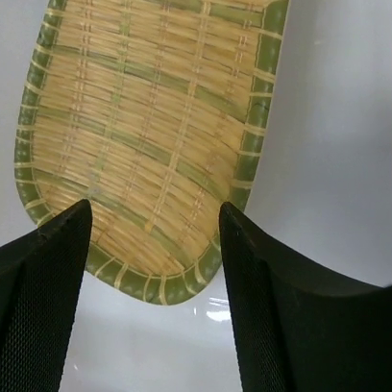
The straight-line distance between the gripper tips and the woven plate at pixel (155, 106) is 9.3 cm.
